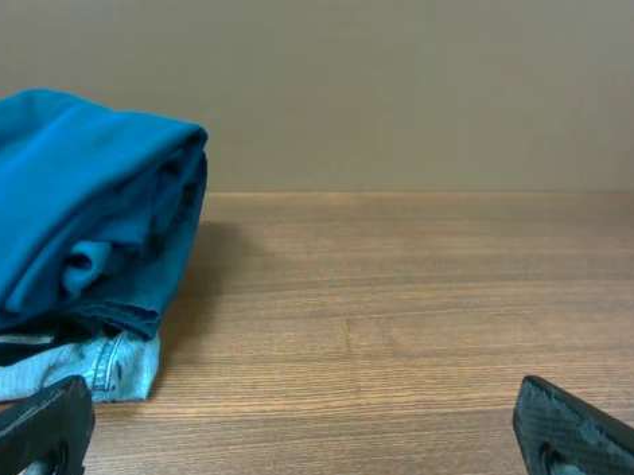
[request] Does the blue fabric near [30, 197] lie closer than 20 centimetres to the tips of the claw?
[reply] No
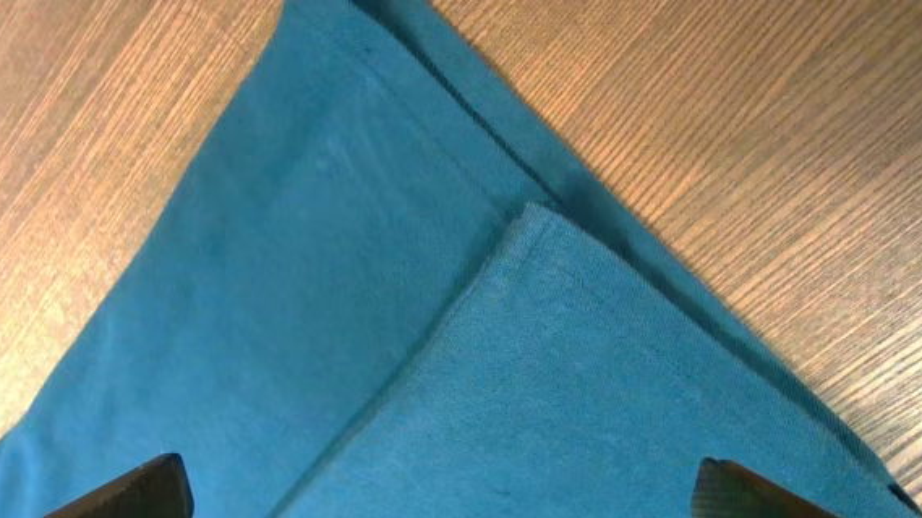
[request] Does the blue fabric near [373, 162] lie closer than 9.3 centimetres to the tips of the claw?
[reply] No
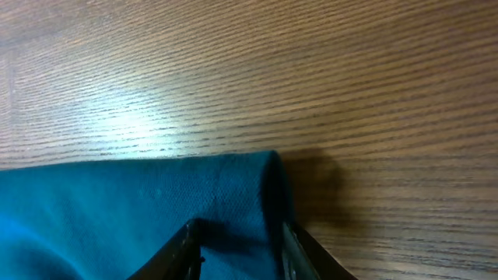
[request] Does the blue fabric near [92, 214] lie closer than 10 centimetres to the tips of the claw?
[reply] Yes
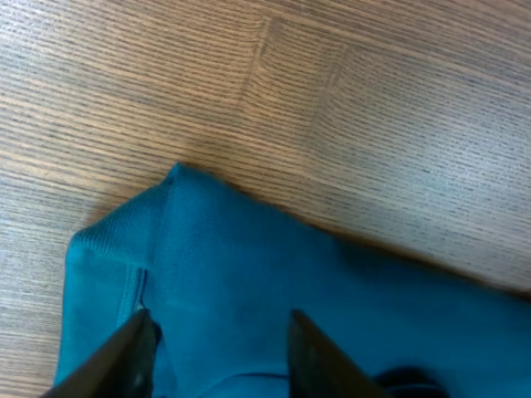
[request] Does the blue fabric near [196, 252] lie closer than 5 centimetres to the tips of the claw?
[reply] No
